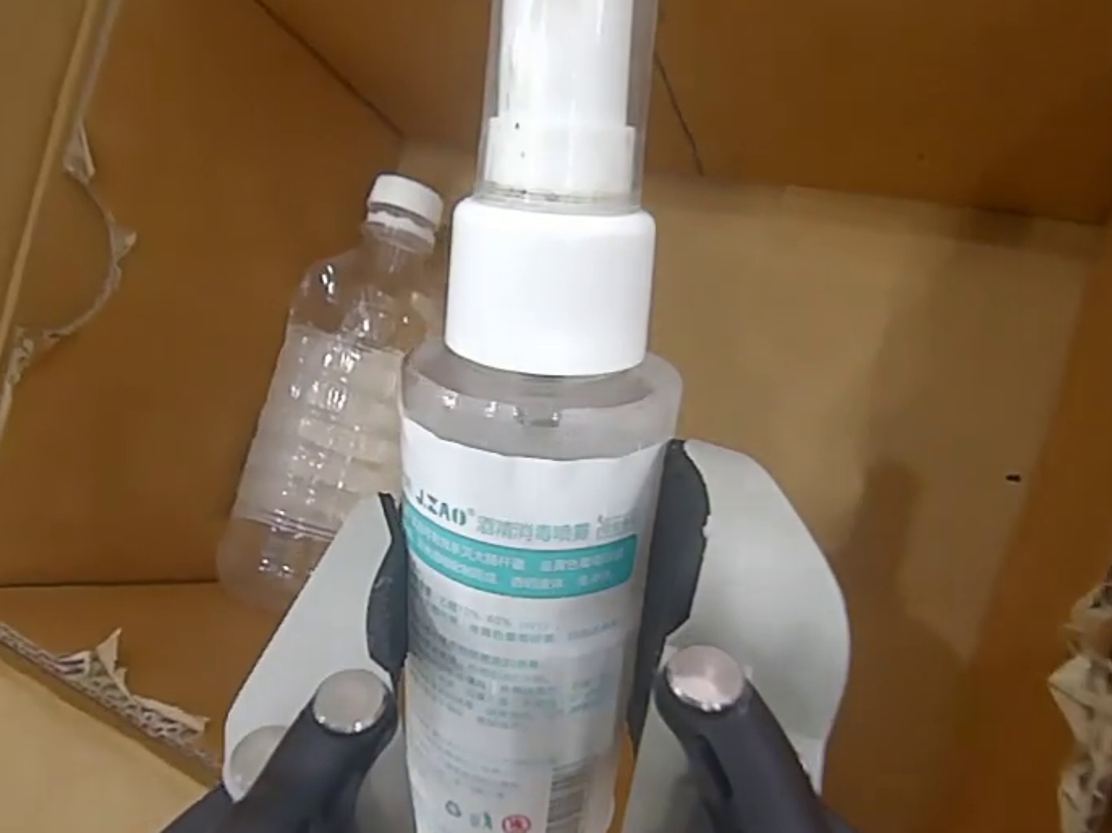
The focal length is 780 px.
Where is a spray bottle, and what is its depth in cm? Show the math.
Position in the image: (539, 414)
Edge pixels: (401, 395), (669, 439)
Size in pixels = √((669 − 401)² + (439 − 395)²) = 272 px
True size ≈ 3.7 cm
Distance from the camera = focal length × true size ÷ size in pixels = 780 × 3.7 ÷ 272 = 10.6 cm
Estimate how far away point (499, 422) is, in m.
0.100
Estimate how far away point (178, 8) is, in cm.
24.0
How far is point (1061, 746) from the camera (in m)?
0.136
